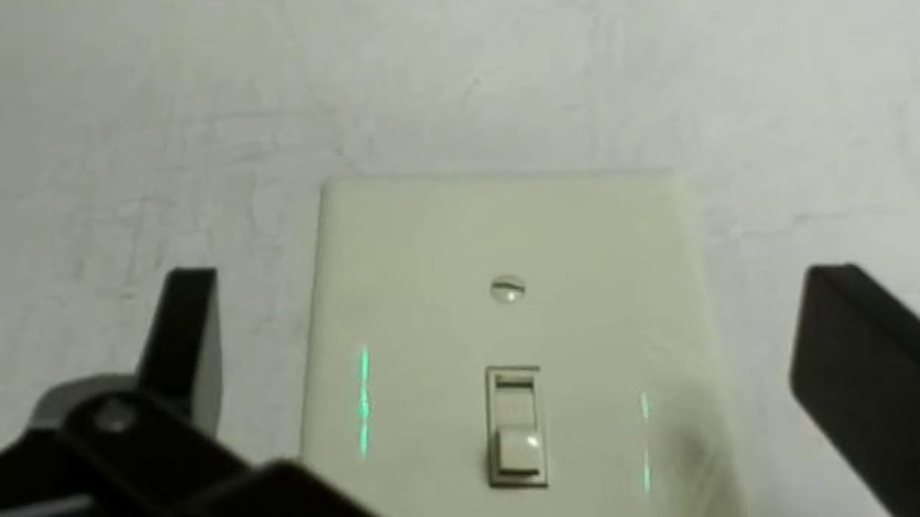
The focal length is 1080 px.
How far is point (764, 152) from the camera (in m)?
0.235
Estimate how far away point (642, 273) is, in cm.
21.8
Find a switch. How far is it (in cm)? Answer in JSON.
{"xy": [520, 326], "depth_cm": 21.4}
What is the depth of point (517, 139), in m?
0.246
